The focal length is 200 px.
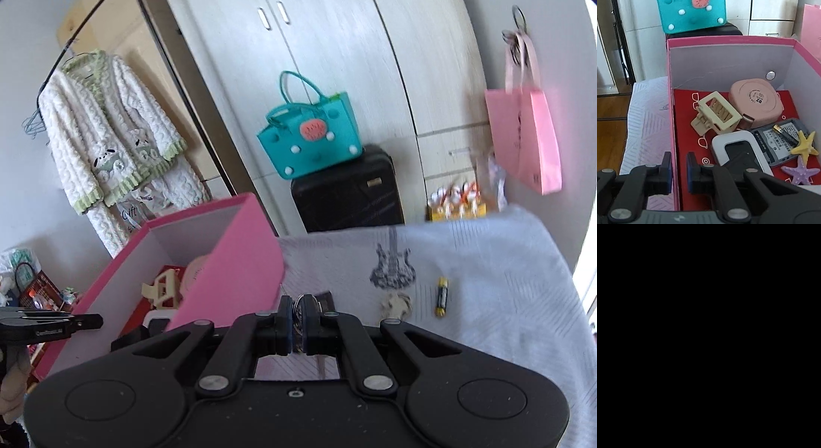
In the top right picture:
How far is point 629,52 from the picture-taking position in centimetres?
99.9

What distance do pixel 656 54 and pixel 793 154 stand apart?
38.50 inches

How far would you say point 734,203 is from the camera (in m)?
0.066

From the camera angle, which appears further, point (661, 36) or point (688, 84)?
point (661, 36)

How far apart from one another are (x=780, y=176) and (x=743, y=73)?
0.549ft

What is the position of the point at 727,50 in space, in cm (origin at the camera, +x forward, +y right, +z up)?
(28.3, 2.9, 8.9)

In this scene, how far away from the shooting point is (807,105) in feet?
0.902

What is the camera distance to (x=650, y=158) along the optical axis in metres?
0.249

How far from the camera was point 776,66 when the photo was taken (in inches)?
12.38

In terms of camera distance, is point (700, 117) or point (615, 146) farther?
point (615, 146)

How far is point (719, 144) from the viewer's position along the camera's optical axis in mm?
225

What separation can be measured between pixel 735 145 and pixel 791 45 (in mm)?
187

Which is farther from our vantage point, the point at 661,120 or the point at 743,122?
the point at 661,120

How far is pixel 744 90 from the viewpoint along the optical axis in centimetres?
27.8

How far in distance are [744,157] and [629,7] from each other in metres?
0.925

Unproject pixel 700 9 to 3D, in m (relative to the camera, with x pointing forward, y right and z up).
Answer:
(0.770, -0.024, 0.432)

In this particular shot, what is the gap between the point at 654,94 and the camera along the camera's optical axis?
1.128ft

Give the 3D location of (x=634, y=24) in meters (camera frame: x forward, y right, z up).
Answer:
(0.893, -0.366, 0.450)

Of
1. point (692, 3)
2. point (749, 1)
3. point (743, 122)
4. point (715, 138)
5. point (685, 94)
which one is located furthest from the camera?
point (749, 1)

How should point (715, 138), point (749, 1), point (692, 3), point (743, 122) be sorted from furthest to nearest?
1. point (749, 1)
2. point (692, 3)
3. point (743, 122)
4. point (715, 138)

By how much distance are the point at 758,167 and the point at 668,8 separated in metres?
0.729

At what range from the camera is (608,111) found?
1.178 meters

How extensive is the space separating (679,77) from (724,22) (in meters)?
0.683
